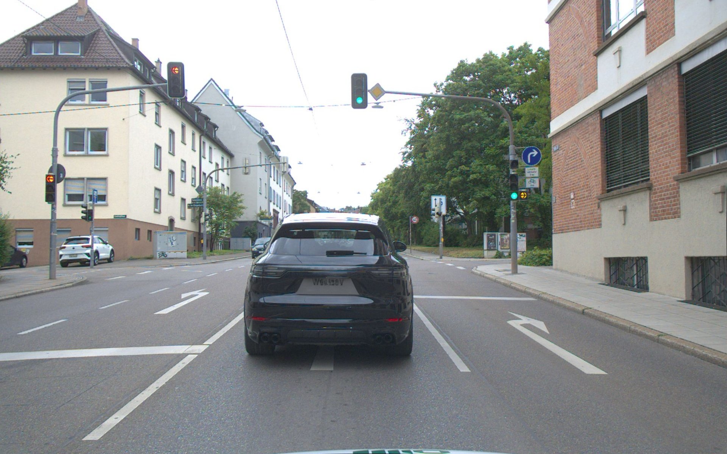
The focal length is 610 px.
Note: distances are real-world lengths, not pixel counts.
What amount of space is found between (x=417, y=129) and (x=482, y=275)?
3531 centimetres

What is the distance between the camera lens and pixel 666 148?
508 inches

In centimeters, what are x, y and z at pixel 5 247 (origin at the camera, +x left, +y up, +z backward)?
(1072, -67, -1800)

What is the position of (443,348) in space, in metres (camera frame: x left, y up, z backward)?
(-0.94, -1.50, -7.68)

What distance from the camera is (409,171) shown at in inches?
2193

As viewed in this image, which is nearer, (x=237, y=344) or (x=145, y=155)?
(x=237, y=344)

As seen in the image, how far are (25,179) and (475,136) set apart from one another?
2927 cm

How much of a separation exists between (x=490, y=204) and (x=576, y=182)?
2325cm

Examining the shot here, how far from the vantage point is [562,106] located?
19174mm

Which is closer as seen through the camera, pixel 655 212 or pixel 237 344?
pixel 237 344

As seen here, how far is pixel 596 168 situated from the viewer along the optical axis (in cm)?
1655

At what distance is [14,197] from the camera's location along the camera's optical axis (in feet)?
120

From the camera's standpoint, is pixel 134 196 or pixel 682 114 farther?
pixel 134 196

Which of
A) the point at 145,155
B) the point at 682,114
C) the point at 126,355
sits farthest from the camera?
the point at 145,155

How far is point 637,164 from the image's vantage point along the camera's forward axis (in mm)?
14662

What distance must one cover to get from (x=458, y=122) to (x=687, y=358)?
115 feet

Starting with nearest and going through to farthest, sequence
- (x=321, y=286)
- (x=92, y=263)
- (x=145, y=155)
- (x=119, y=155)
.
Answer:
1. (x=321, y=286)
2. (x=92, y=263)
3. (x=119, y=155)
4. (x=145, y=155)

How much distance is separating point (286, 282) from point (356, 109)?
13.4m

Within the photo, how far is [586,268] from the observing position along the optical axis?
679 inches

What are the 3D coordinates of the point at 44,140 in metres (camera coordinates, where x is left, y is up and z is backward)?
(19.57, 4.79, -36.84)

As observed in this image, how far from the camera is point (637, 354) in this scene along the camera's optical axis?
7701 millimetres

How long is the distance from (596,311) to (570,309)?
1.06 m

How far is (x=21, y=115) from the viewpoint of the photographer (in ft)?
121
